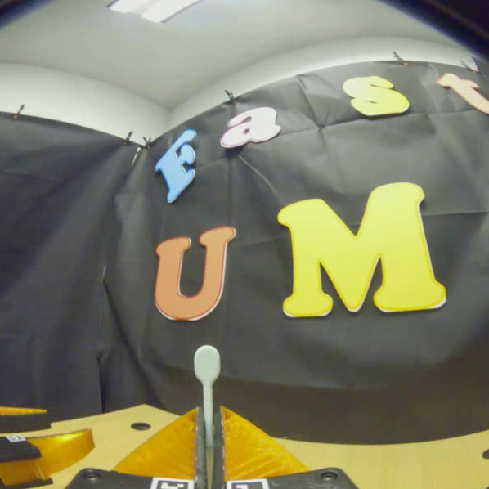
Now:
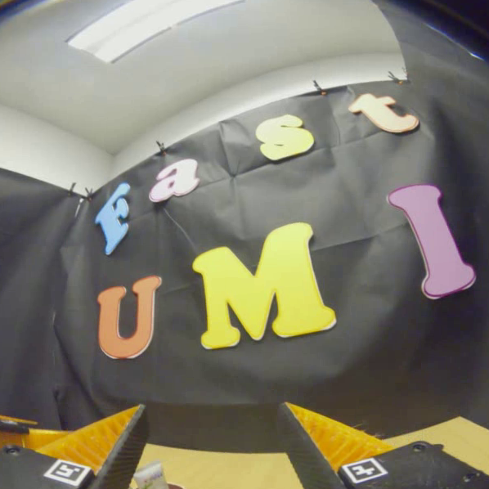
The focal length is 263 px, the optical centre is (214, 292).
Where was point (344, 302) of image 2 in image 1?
[455, 280]
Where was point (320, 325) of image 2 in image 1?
[428, 302]
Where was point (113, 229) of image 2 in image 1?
[176, 176]
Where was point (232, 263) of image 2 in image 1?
[328, 218]
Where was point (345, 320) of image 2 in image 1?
[455, 300]
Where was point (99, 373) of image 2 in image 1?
[152, 335]
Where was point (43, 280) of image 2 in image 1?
[94, 230]
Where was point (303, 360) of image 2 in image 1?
[405, 342]
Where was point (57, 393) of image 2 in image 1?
[101, 355]
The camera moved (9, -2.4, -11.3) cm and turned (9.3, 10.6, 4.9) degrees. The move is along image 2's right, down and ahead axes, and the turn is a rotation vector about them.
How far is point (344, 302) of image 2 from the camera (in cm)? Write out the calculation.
Same point in image 1: (455, 280)
Lens distortion: too large to triangulate
Depth by eye ≈ 51.5 cm
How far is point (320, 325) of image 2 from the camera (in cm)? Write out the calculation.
Same point in image 1: (428, 302)
Lens distortion: too large to triangulate
Depth by eye ≈ 53.2 cm
